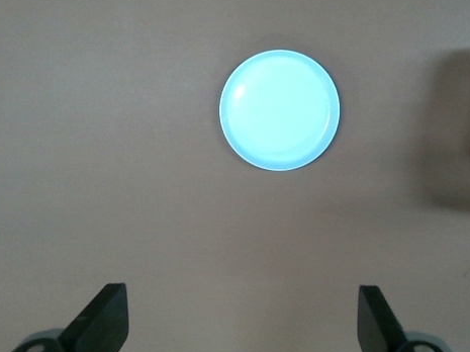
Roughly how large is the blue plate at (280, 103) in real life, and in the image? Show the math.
Real span ≈ 18.5 cm
Edge pixels: (279, 50), (279, 170)
Apparent span = 170 − 50 = 120 px
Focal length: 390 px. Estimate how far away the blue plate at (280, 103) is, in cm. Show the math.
Depth = focal length × real span ÷ apparent span = 390 × 18.5 ÷ 120 = 60.1 cm
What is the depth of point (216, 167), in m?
0.637
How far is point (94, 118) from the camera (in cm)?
63.2
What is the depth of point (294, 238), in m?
0.649
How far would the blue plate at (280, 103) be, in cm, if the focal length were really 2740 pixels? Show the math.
Depth = focal length × real span ÷ apparent span = 2740 × 18.5 ÷ 120 = 422.4 cm
